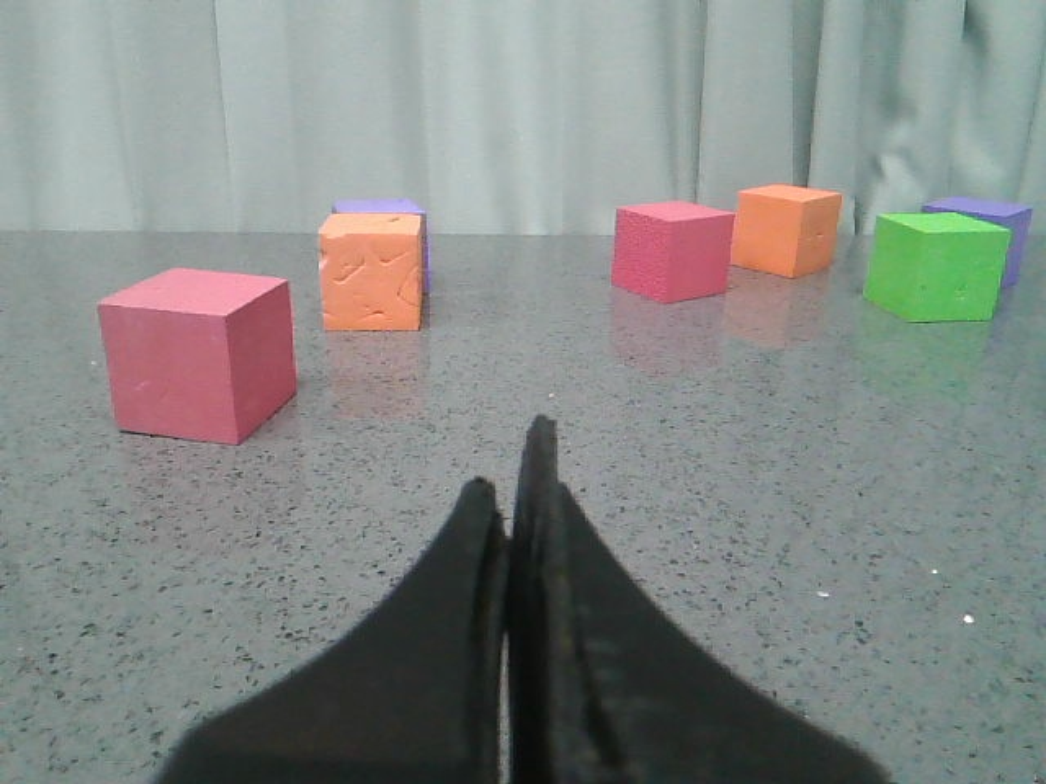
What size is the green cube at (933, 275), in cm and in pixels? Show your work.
Physical size ≈ 7.8 cm
Edge pixels: (924, 322), (947, 213)
Apparent size = √((947 - 924)² + (322 - 213)²) = 111 px
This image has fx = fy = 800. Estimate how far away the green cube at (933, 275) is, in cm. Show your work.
Distance from the camera = focal length × physical size / apparent size = 800 × 7.8 / 111 = 56.2 cm
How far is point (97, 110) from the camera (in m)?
0.721
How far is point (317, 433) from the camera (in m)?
0.370
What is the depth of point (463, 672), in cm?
6.9
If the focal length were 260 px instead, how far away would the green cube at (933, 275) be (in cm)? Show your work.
Distance from the camera = focal length × physical size / apparent size = 260 × 7.8 / 111 = 18.3 cm
